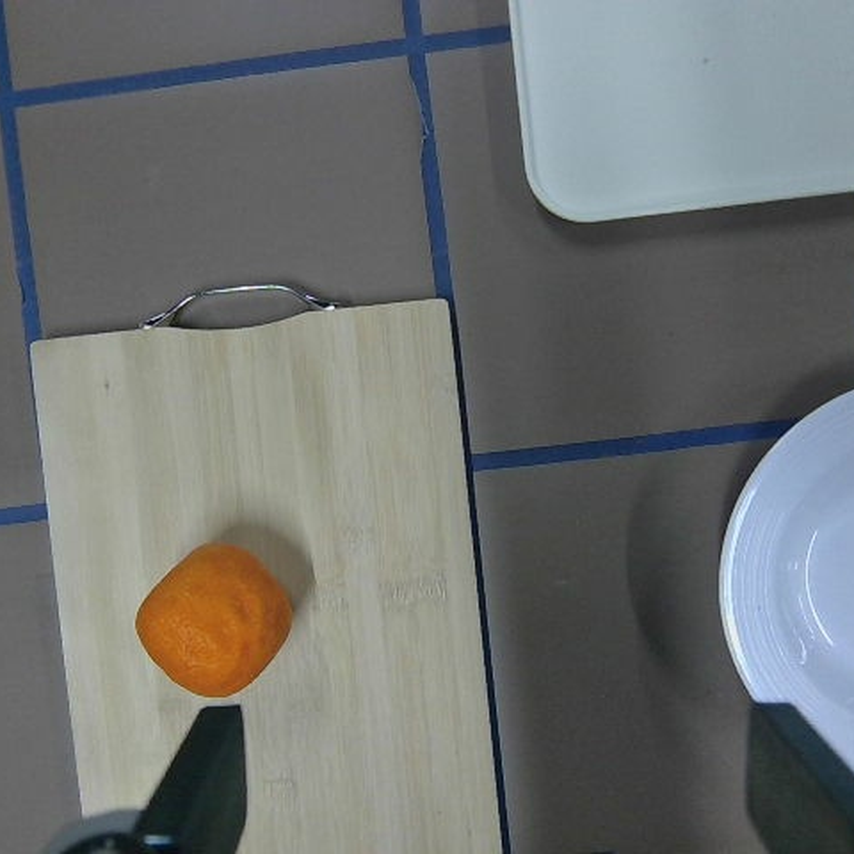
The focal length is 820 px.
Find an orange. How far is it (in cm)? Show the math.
Pixel: (214, 616)
Edges: (164, 673), (267, 570)
Apparent size = sqrt((267 - 164)^2 + (673 - 570)^2) = 146 px
Physical size: about 7.1 cm
Distance = focal length * physical size / apparent size = 820 * 7.1 / 146 = 39.9 cm
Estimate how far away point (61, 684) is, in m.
0.486
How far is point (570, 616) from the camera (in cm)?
47.4
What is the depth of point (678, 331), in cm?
46.6
